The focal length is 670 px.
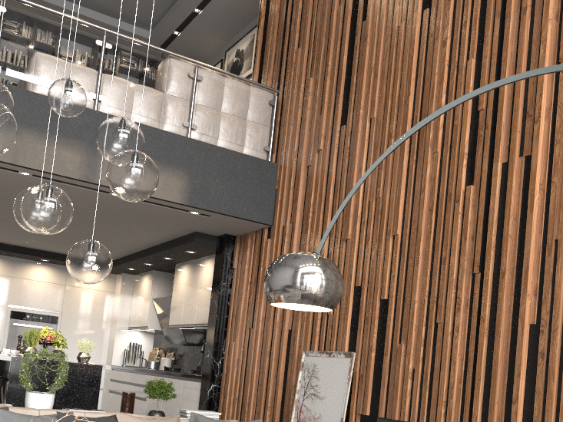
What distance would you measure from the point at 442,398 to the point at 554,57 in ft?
6.78

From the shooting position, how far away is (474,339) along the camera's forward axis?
12.8 feet

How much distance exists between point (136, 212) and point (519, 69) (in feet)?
12.5

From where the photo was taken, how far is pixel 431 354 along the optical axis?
421 cm

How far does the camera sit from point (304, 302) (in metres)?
2.52

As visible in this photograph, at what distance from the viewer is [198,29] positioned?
9649 mm

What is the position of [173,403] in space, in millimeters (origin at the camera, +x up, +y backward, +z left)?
(-2189, -7479, 1239)

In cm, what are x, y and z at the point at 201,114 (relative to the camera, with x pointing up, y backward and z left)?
(85, -639, 72)

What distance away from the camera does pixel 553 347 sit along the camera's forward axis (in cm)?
340

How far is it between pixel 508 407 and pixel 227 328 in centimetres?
378

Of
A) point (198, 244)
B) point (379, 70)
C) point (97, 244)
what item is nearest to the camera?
point (97, 244)

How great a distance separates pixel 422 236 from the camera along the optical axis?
14.9 feet

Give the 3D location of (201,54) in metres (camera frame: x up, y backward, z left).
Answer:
(2.21, -10.34, 1.15)

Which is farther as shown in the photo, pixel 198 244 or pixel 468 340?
pixel 198 244

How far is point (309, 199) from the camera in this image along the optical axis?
5.96m

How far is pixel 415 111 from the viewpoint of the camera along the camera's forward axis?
4.95m

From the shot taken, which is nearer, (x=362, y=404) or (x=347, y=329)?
(x=362, y=404)

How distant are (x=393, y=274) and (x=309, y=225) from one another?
4.32 feet

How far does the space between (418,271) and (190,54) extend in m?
6.82

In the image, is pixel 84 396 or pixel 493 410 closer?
pixel 493 410

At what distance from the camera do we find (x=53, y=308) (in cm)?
989

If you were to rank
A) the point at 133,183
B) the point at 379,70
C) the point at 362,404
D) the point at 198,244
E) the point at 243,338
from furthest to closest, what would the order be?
the point at 198,244
the point at 243,338
the point at 379,70
the point at 362,404
the point at 133,183

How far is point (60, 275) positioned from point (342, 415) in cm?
647
